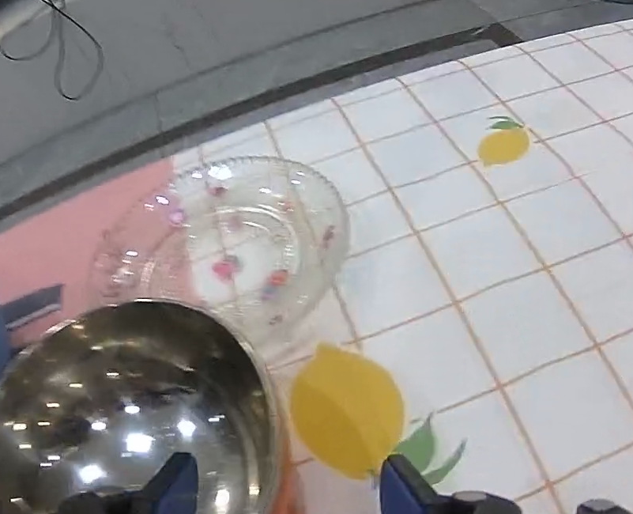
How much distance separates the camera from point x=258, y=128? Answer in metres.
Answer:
0.404 meters
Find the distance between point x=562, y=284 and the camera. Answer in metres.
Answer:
0.265 meters
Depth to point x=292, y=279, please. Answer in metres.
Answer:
0.303 meters
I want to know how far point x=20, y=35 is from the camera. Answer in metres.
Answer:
1.114 meters
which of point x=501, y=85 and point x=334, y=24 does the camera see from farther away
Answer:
Point x=334, y=24
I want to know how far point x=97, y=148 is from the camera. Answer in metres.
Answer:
1.233 meters
